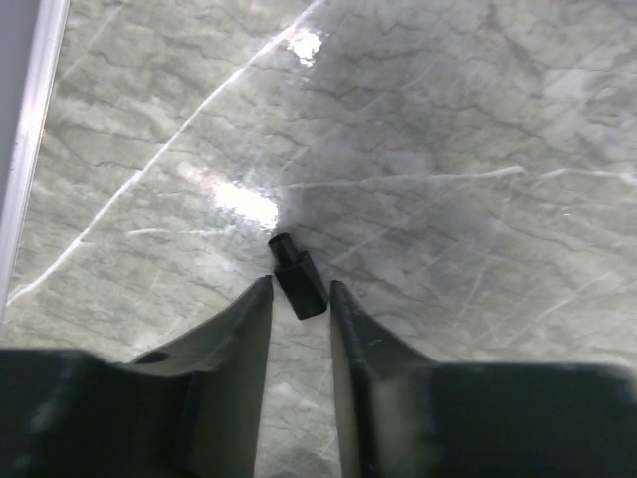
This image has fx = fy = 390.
(1) I need to know if point (564, 353) is closer than 20 cm to the camera.
Solution: Yes
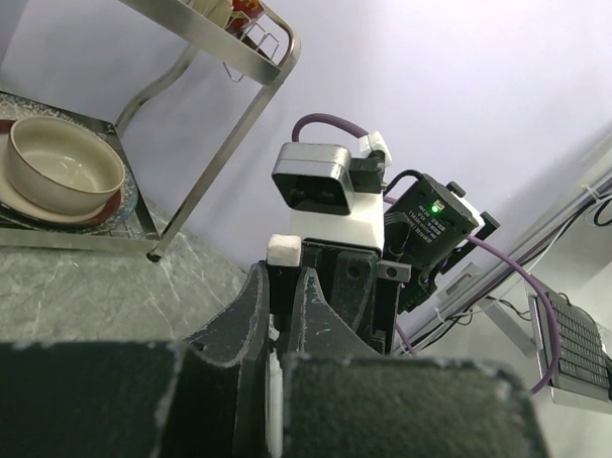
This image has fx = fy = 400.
(2) I need to know if point (107, 254) is closer than 32 cm to the camera.
Solution: No
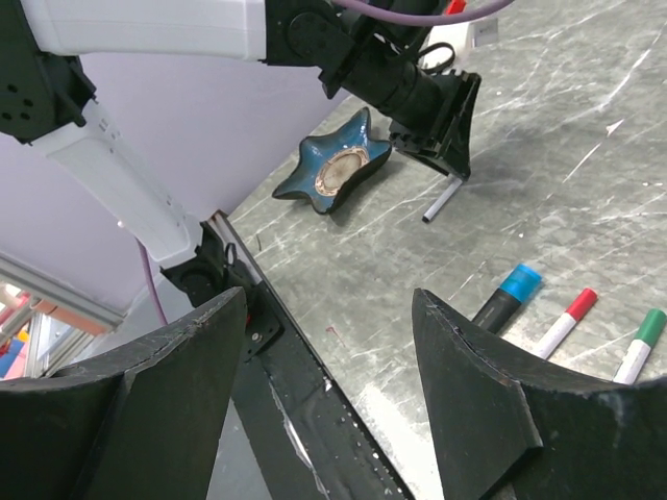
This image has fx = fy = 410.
(3) I need to know if point (277, 229) is closer than 200 cm to the camera.
Solution: Yes
